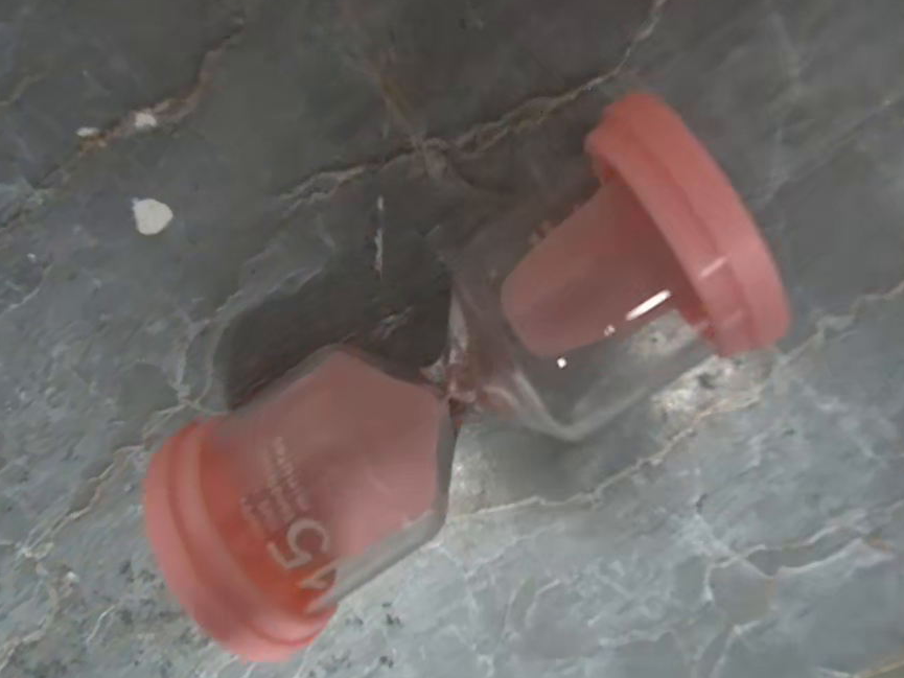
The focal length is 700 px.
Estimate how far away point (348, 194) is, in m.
0.139
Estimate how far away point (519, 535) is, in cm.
15.5
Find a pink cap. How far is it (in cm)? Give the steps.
Location: (647, 146)
Edges: (665, 241), (738, 194)
Span in the image = √((738 - 665)² + (241 - 194)²) = 87 px
Real span ≈ 1.2 cm
Depth = focal length × real span / span in the image = 700 × 1.2 / 87 = 9.7 cm
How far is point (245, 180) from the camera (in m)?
0.139
